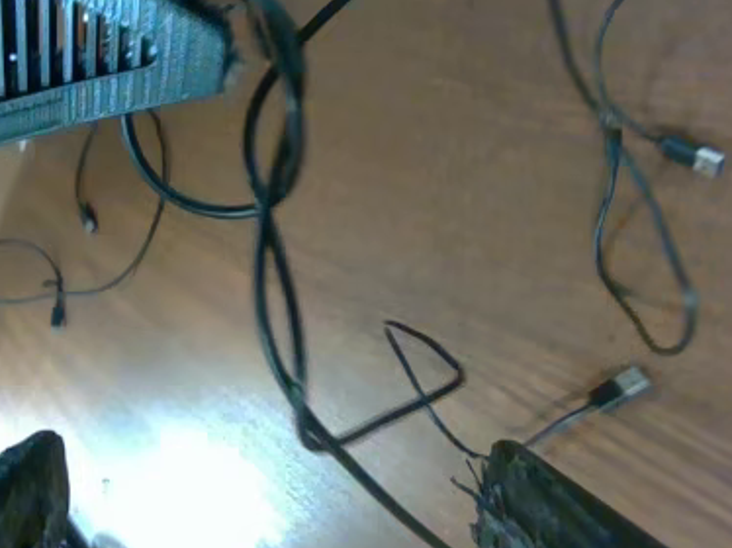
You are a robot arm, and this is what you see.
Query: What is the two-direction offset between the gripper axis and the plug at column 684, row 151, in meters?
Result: right 0.218 m / down 0.030 m
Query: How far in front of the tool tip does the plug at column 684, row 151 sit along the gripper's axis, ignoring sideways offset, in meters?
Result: 0.262 m
